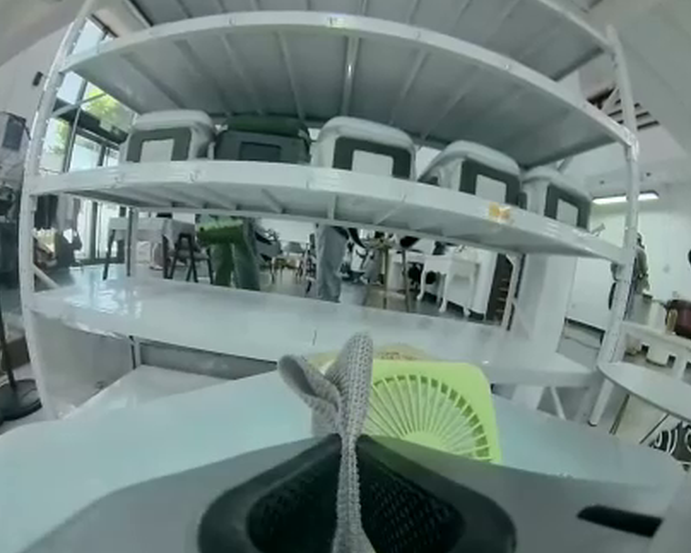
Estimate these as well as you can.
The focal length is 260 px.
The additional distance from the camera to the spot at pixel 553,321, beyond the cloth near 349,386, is 986 mm.
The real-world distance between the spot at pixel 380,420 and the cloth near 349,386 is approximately 61 mm.
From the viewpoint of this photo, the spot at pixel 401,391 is 157 mm away.
